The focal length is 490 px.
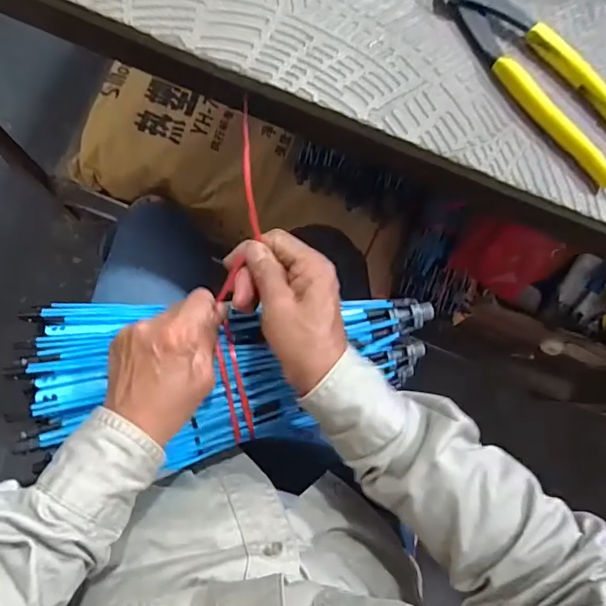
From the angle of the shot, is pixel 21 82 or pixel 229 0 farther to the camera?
pixel 21 82

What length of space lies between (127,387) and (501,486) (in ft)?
0.79

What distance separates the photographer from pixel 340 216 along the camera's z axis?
35.16 inches

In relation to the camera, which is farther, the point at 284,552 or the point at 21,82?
the point at 21,82

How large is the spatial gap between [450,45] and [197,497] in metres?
0.35

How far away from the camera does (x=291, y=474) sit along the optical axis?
426 mm

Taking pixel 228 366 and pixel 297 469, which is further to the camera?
pixel 297 469

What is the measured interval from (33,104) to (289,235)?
3.736 feet

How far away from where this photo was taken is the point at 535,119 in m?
0.32

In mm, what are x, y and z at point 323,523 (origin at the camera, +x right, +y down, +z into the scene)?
(14, 163, 358)

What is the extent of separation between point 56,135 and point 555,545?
1089mm

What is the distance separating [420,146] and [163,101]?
2.221 feet

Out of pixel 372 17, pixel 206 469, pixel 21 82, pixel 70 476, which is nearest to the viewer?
pixel 70 476

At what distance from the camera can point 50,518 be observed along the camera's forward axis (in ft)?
0.89

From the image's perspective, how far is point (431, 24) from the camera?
12.58 inches

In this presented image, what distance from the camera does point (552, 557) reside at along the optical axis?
0.28 m

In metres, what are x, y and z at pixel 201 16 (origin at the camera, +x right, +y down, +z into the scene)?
(-0.062, -0.174, 0.301)

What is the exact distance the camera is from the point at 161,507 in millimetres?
341

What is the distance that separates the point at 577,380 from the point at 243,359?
3.402 ft

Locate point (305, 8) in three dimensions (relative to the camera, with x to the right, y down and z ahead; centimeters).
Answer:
(0.1, -18.3, 31.0)

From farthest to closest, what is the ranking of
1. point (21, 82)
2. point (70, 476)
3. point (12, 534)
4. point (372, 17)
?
point (21, 82)
point (372, 17)
point (70, 476)
point (12, 534)

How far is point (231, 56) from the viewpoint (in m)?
0.30

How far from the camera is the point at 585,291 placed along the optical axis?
2.889 ft
